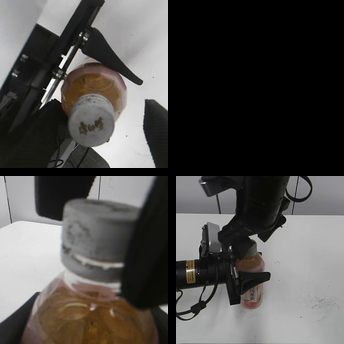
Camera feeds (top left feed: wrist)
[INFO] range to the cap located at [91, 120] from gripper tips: 2.1 centimeters
